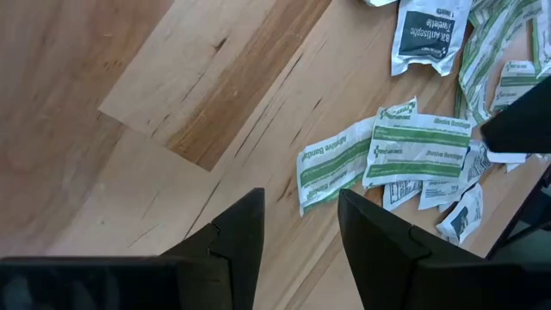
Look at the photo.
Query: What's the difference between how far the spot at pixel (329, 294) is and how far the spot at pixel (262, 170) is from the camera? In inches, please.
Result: About 2.4 inches
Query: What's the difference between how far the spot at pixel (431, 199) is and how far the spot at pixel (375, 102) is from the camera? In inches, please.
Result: About 2.1 inches
